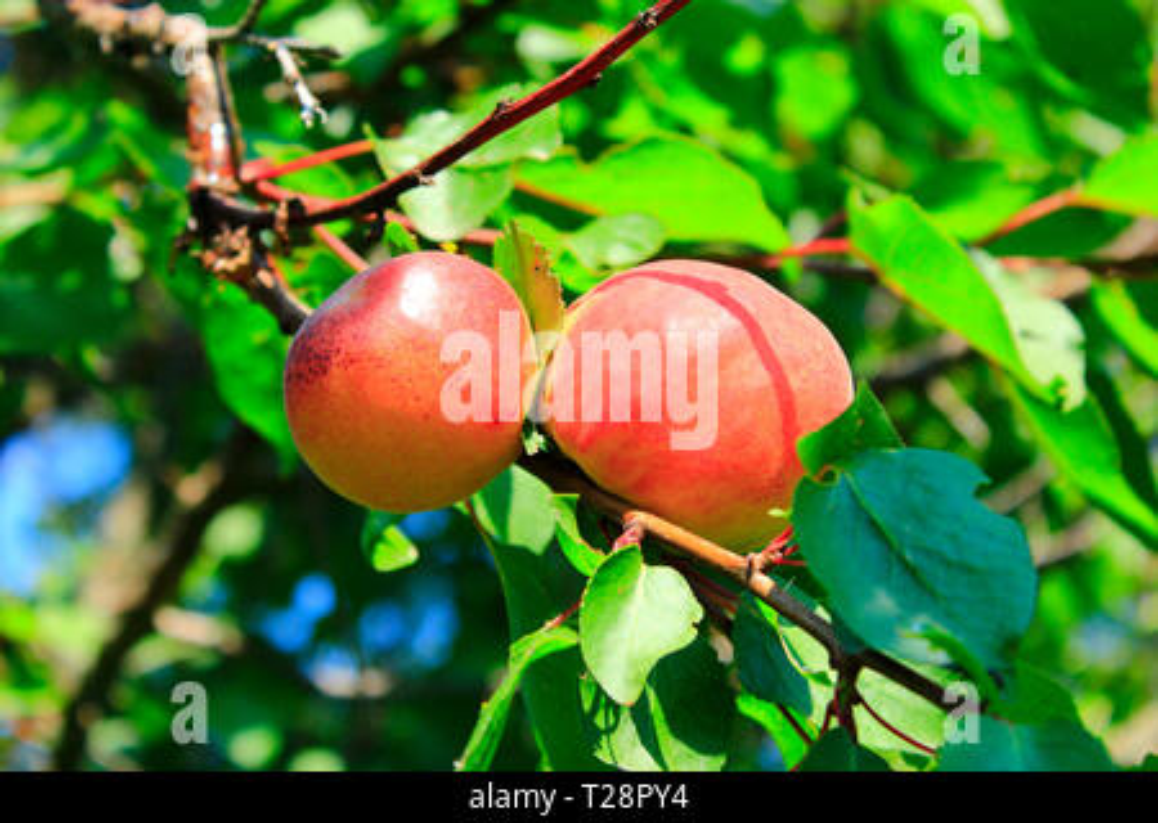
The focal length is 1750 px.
How much jaw opening does the apricot at (693,394) require? Tell me briefly.

The apricot at (693,394): about 43 mm.

How far does the camera sit from the green leaf at (528,615)? Answer in a sentence.

The green leaf at (528,615) sits about 333 mm away.

distance camera the apricot at (693,394)
Tell me briefly.

About 291 mm from the camera.

What is the Euclidean distance between the brown branch at (737,569) and the green leaf at (528,615)? Tell me briefly.

63 mm or so.

Guess how far the brown branch at (737,569) is from the lens. Answer in a sentence.

It's about 281 mm away.

